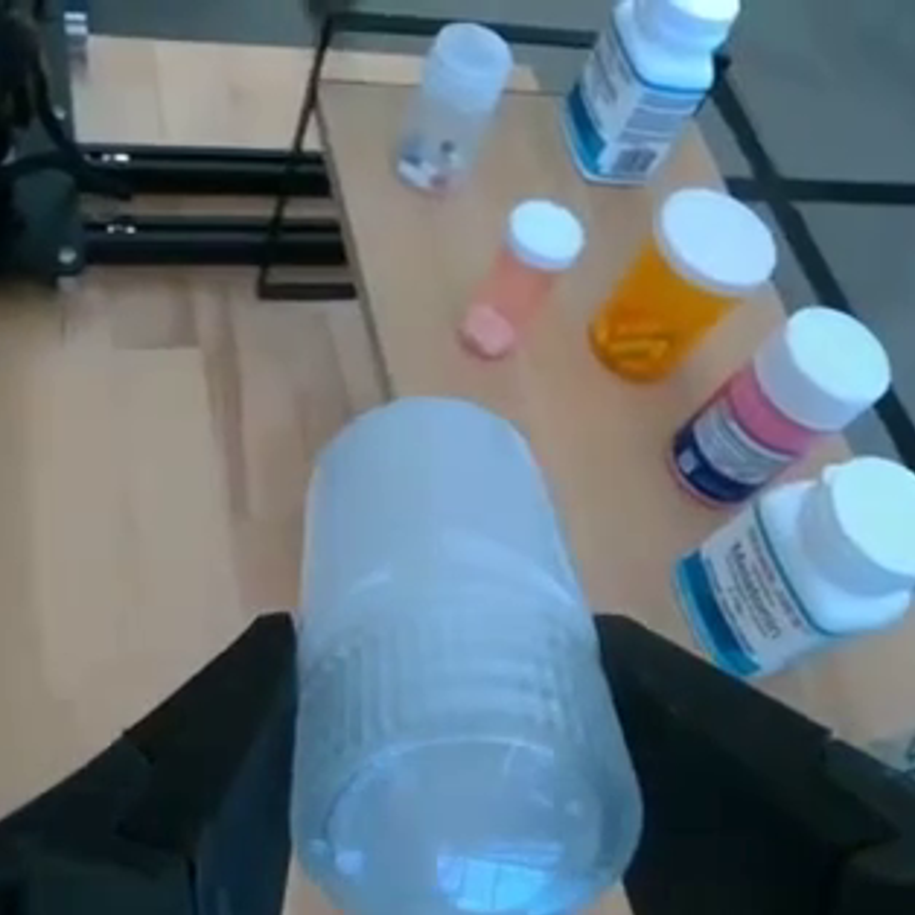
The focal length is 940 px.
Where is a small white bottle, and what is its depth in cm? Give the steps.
Pixel: (470, 56)
Edge pixels: (413, 93), (490, 121)
Size in pixels = √((490 - 413)² + (121 - 93)²) = 82 px
Actual size ≈ 3.3 cm
Distance from the camera = focal length · actual size / size in pixels = 940 · 3.3 / 82 = 37.8 cm
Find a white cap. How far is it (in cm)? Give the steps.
Pixel: (715, 243)
Edge pixels: (656, 212), (771, 269)
Size in pixels = √((771 - 656)² + (269 - 212)²) = 128 px
Actual size ≈ 4.6 cm
Distance from the camera = focal length · actual size / size in pixels = 940 · 4.6 / 128 = 33.8 cm
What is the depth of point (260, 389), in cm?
52.1
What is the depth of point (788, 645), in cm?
29.4
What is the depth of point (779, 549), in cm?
28.6
